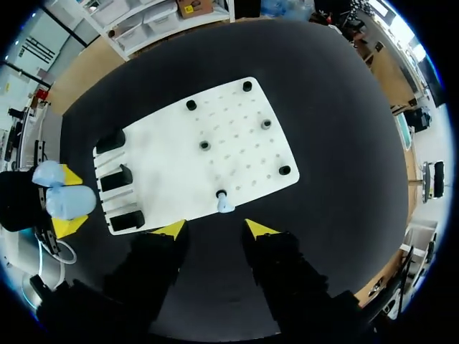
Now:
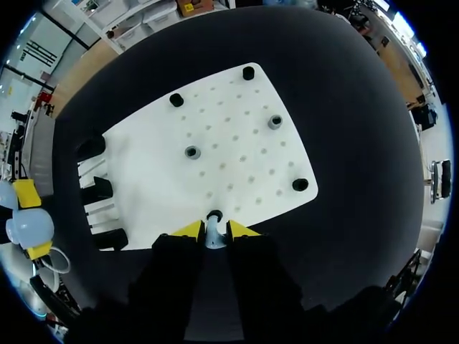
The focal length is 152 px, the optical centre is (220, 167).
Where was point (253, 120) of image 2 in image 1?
[250, 122]
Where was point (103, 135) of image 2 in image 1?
[123, 130]
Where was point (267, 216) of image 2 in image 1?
[260, 194]
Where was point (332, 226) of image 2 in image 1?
[313, 206]
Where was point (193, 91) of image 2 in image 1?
[204, 98]
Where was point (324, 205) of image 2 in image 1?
[305, 187]
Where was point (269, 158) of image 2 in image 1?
[261, 150]
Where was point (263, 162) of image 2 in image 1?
[257, 154]
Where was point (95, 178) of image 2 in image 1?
[122, 165]
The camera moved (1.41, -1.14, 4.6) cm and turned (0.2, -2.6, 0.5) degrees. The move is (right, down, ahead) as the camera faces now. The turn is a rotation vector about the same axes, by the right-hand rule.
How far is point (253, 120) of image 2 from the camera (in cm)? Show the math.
Same point in image 1: (250, 122)
Lens distortion: small
Corrected for the turn = (250, 122) rotated by (-0.2, 2.6, -0.5) degrees = (257, 122)
Shift in x = 257 - 253 = 4 px, too small to triangulate
Depth by eye: about 13.5 cm
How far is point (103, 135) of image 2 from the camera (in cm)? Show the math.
Same point in image 1: (123, 130)
Lens distortion: too large to triangulate
Depth by eye: about 15.9 cm
